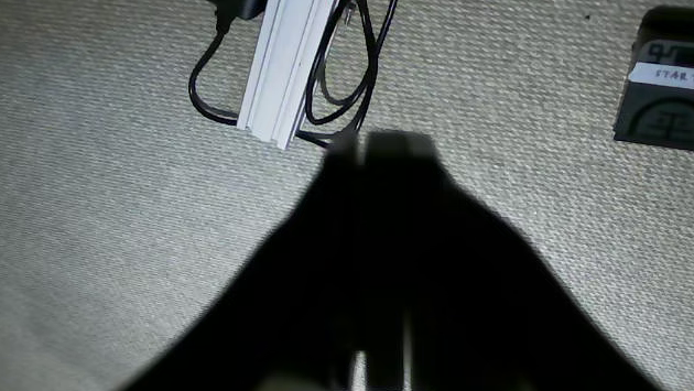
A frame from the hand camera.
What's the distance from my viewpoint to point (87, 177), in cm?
89.3cm

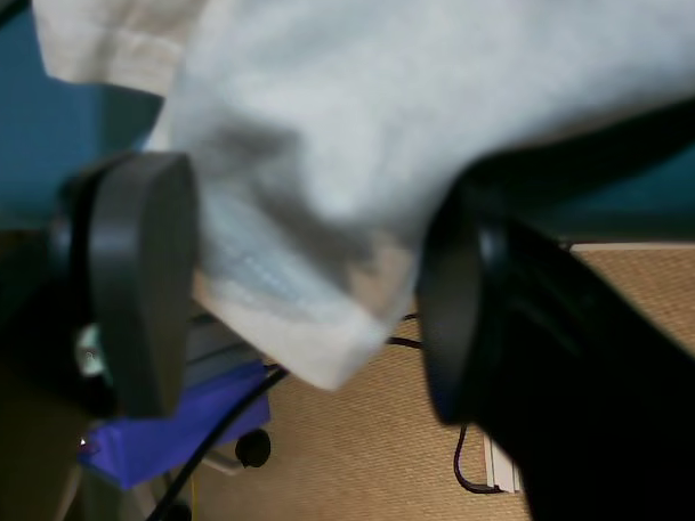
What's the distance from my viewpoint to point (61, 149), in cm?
23.4cm

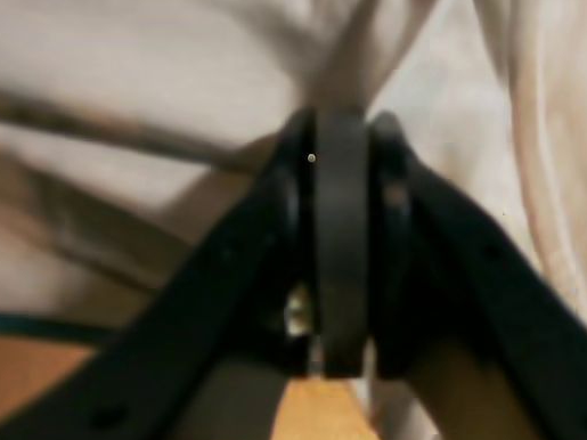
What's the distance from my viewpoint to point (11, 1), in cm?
16.1cm

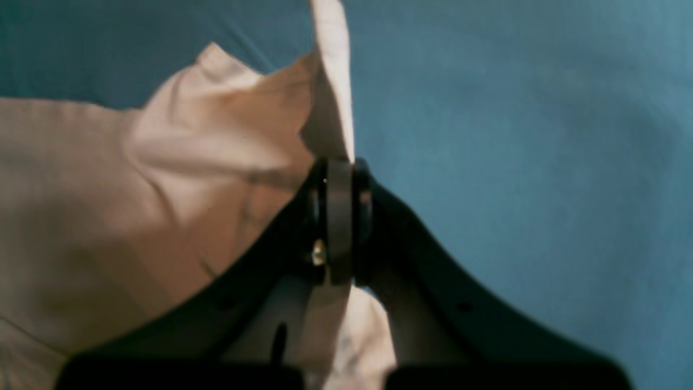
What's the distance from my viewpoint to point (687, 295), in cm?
16.6cm

